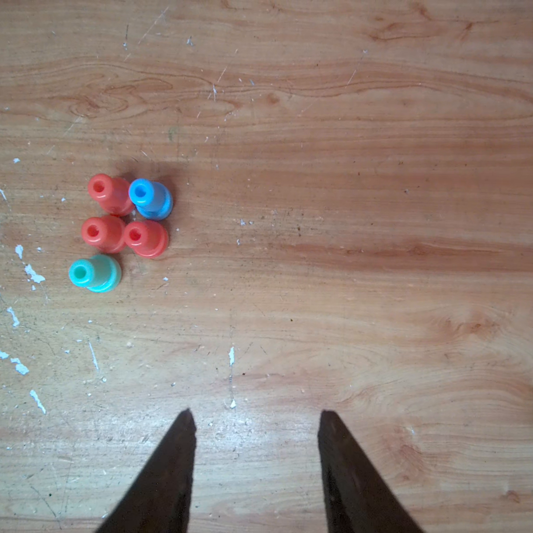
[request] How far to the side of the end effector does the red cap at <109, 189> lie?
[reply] left: 10.1 cm
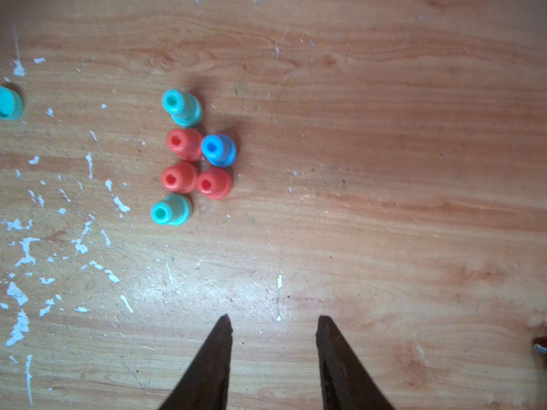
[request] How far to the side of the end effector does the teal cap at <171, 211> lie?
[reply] left: 8.3 cm
